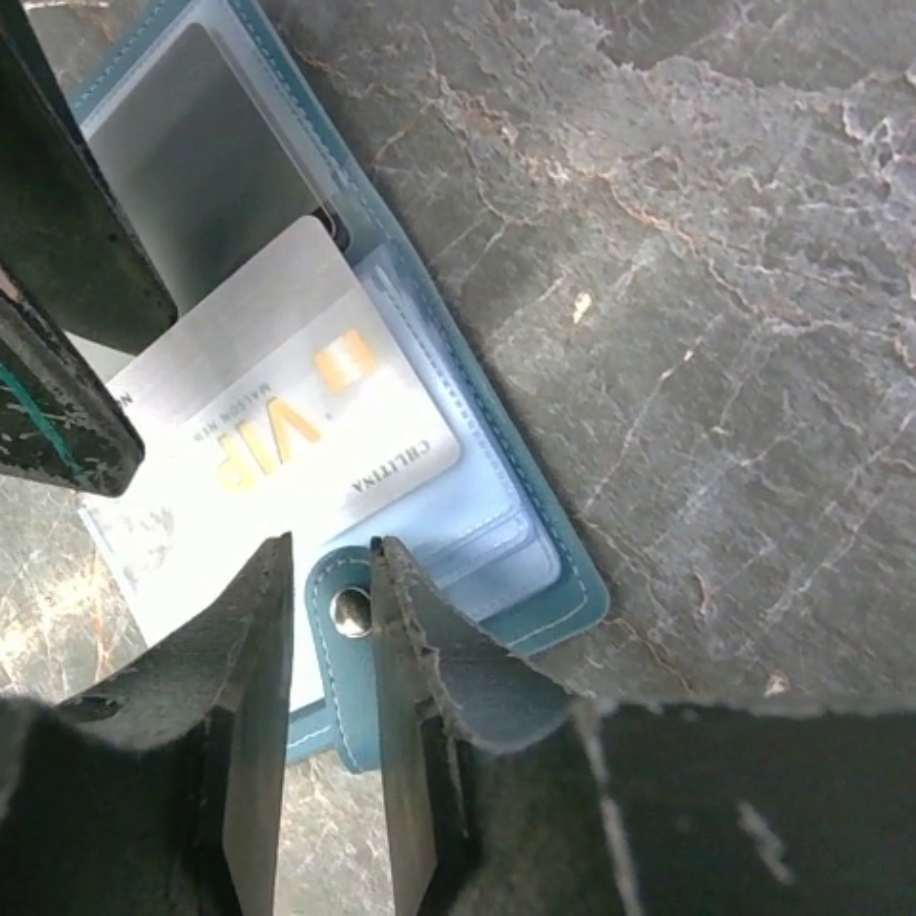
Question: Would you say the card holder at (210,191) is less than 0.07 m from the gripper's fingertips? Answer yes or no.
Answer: no

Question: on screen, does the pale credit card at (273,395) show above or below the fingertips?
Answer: above

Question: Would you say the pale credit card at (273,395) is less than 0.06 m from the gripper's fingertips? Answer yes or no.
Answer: yes

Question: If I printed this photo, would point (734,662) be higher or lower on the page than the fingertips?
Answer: lower

